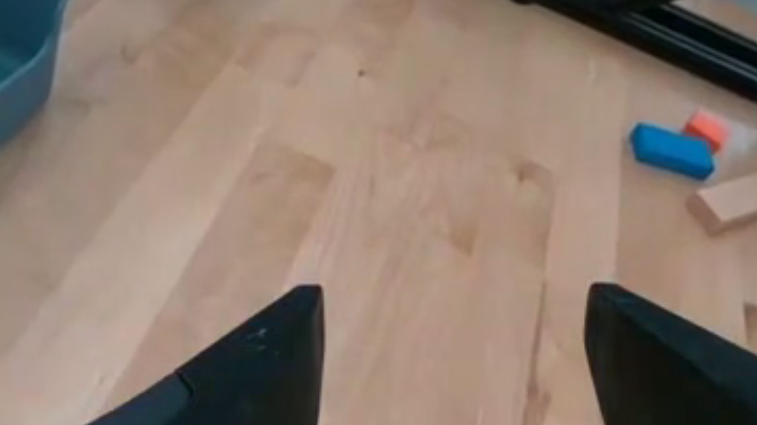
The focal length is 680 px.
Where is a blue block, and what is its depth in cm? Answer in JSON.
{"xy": [673, 150], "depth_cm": 51.0}
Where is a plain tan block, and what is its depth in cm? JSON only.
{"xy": [730, 203], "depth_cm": 49.3}
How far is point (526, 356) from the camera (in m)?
0.371
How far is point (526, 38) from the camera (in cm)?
56.9
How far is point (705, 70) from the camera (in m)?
0.612
